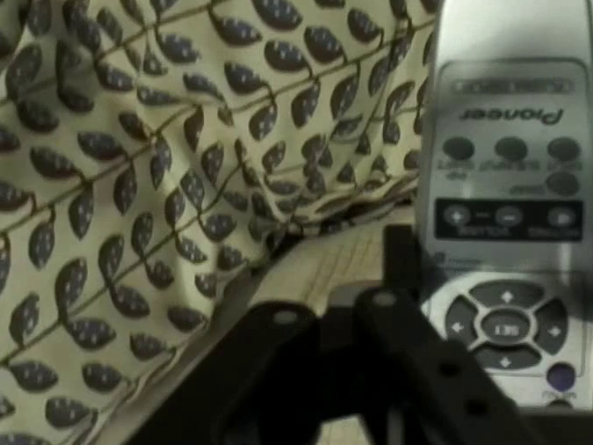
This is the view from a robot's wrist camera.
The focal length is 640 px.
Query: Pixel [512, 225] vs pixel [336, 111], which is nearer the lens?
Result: pixel [512, 225]
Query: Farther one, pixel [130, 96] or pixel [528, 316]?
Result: pixel [130, 96]
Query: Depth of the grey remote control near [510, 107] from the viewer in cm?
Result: 14.0
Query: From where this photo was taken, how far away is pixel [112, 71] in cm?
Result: 29.7
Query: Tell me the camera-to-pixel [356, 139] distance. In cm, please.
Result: 31.0
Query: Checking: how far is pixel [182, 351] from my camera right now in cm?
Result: 31.4
